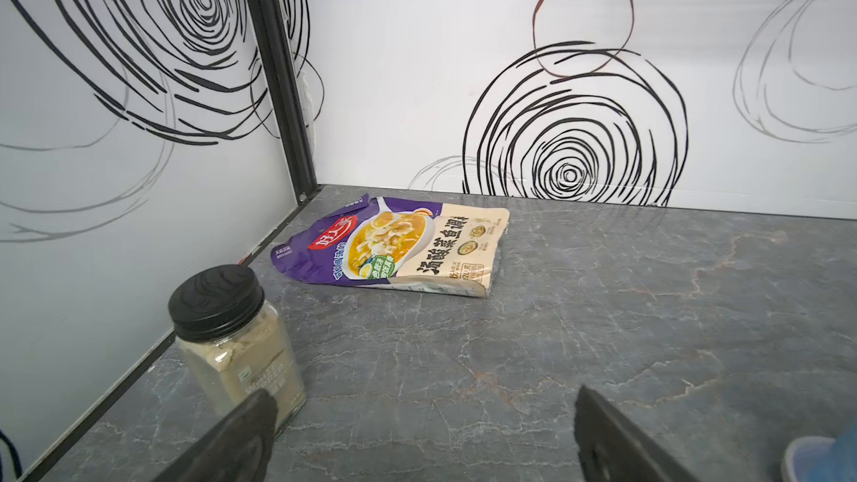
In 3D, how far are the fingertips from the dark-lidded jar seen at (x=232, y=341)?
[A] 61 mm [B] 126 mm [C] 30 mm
B
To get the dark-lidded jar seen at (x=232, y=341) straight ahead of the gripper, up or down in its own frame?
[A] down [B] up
A
